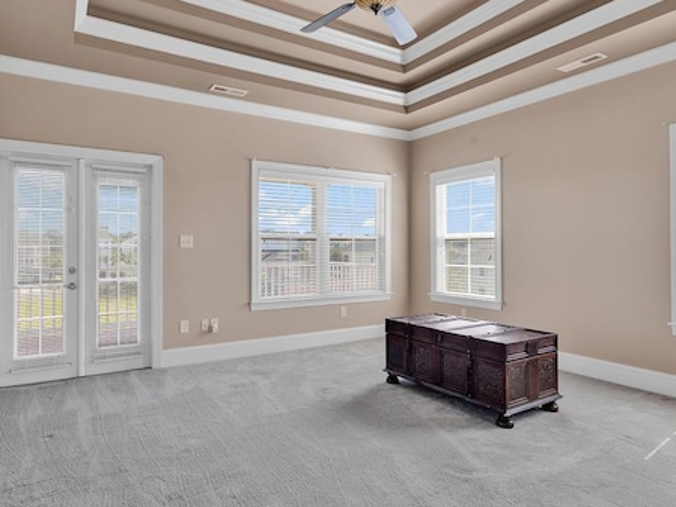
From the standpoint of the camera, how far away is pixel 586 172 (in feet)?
15.2

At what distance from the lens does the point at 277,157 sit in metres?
5.56

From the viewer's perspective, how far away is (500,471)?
9.15 feet

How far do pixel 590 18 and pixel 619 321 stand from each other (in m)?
2.56

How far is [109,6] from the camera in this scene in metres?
3.70

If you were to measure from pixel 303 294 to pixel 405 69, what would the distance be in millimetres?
2815

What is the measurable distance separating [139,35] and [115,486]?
339 centimetres

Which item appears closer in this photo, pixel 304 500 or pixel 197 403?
pixel 304 500

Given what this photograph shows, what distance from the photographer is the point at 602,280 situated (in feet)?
15.0

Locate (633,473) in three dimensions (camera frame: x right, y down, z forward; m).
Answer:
(1.60, 1.19, 2.79)

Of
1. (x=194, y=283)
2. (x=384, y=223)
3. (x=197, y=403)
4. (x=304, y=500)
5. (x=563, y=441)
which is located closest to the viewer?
(x=304, y=500)

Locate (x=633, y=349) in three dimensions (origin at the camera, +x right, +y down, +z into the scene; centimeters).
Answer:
(252, 82, 434)

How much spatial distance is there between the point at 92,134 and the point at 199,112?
109 centimetres

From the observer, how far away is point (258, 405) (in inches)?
151

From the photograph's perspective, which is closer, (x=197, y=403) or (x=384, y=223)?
(x=197, y=403)

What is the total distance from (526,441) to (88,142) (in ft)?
14.3

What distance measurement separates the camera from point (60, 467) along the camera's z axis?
9.11 feet

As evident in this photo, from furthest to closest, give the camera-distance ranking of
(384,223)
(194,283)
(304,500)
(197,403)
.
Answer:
(384,223) > (194,283) > (197,403) > (304,500)

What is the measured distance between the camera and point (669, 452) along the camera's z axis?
3053 mm

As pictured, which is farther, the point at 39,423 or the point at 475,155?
the point at 475,155

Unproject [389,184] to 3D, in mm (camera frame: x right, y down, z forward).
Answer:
(675, -936, 6509)

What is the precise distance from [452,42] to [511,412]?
11.0 ft

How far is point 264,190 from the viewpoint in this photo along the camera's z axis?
18.1 ft
